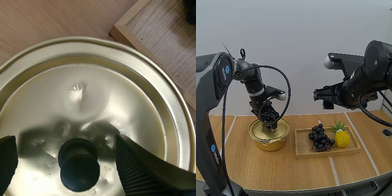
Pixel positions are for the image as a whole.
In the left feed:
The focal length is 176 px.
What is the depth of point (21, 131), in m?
0.128
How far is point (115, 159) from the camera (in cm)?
12.7
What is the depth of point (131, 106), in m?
0.130
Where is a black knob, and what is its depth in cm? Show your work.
Pixel: (79, 164)
Edges: (59, 168), (97, 162)
Span in pixels = √((97 − 59)² + (168 − 162)²) = 38 px
Physical span ≈ 2.2 cm
Depth = focal length × physical span / span in pixels = 176 × 2.2 / 38 = 10.2 cm
